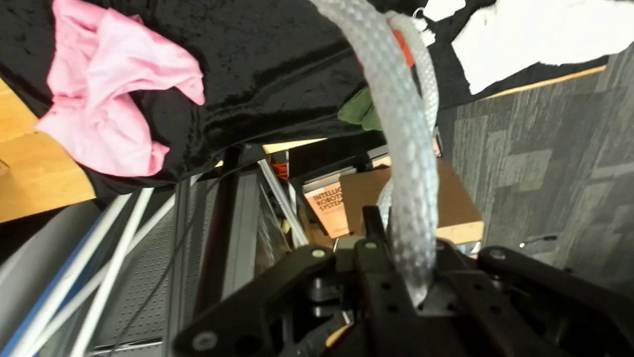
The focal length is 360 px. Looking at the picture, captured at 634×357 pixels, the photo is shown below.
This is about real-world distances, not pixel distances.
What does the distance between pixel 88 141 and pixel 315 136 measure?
1.137 feet

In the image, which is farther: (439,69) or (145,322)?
(145,322)

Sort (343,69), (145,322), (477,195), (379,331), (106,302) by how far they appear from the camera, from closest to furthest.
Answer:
1. (379,331)
2. (343,69)
3. (145,322)
4. (106,302)
5. (477,195)

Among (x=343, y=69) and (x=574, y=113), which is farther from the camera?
(x=574, y=113)

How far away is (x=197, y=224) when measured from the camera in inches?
54.48

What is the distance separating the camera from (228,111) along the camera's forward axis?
1.839ft

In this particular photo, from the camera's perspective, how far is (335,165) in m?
1.161

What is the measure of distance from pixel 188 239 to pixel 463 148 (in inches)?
52.64

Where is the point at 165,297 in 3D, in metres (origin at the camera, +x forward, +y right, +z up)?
(1.149, -0.484, -0.368)

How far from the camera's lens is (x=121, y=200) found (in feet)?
3.752

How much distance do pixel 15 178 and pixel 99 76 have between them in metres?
0.324

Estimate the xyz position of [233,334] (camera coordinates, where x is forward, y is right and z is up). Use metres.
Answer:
(0.086, -0.020, -0.036)

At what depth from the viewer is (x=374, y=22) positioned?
0.124 meters

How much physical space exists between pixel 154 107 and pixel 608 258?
3078 millimetres

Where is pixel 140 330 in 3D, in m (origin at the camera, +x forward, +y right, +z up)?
(1.055, -0.517, -0.435)

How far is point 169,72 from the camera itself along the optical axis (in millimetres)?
477

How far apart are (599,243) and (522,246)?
0.536 m

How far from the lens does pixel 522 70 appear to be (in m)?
0.551

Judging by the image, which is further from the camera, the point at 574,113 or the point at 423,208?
the point at 574,113

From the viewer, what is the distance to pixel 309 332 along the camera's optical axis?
11.9 centimetres

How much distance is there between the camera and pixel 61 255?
1.411 metres

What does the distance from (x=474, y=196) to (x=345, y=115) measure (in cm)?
169.8

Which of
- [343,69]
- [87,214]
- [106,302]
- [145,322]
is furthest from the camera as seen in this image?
[87,214]
